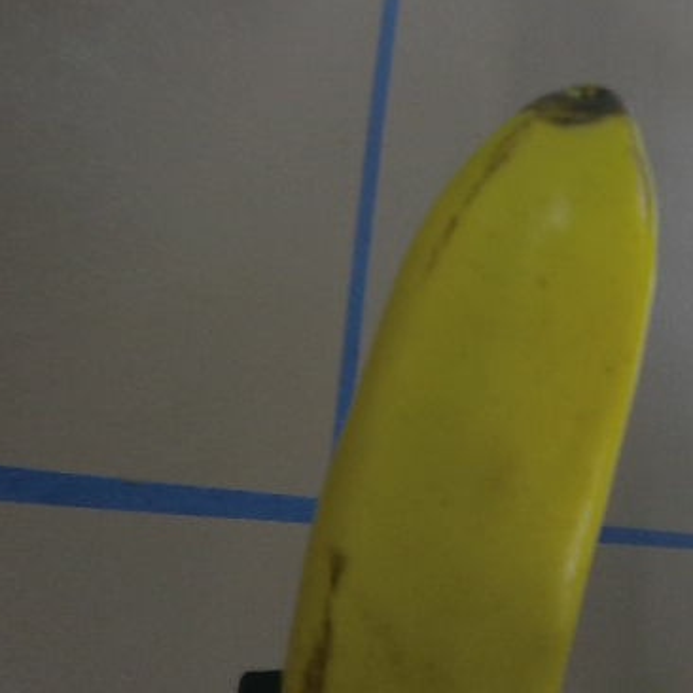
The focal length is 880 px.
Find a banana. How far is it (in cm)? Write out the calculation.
Pixel: (453, 540)
Edge pixels: (367, 371), (622, 434)
Size in the image = sqrt((622 - 367)**2 + (434 - 371)**2) = 263 px
Real size ~ 3.6 cm
Depth = focal length * real size / size in the image = 880 * 3.6 / 263 = 12.0 cm
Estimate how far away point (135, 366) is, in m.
0.29
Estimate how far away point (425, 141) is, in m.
0.41
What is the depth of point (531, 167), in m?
0.12
